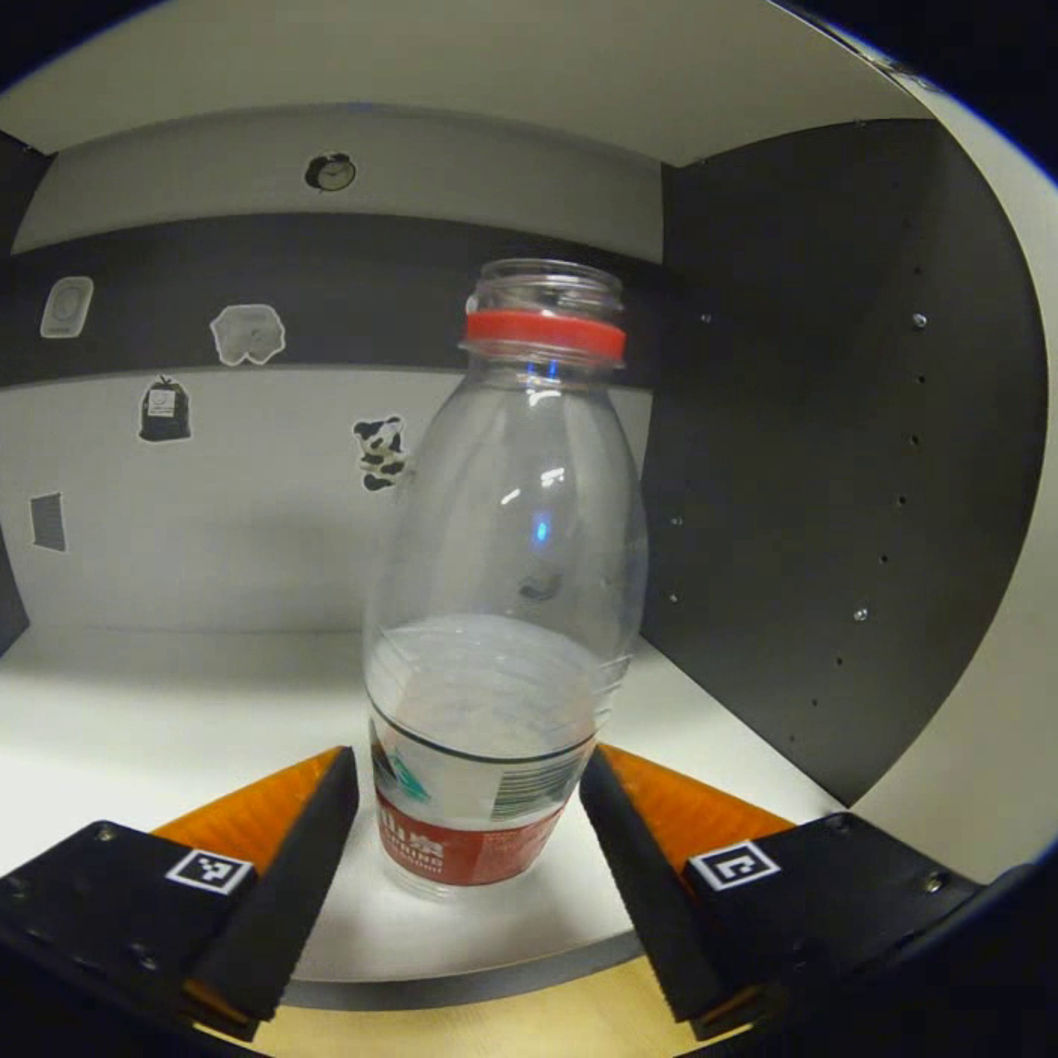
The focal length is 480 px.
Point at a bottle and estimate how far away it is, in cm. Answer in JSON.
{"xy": [501, 577], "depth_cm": 9.0}
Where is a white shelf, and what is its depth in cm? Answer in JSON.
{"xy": [107, 727], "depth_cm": 19.5}
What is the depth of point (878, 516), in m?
0.164
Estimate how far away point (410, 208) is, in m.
0.249
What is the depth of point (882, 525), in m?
0.161
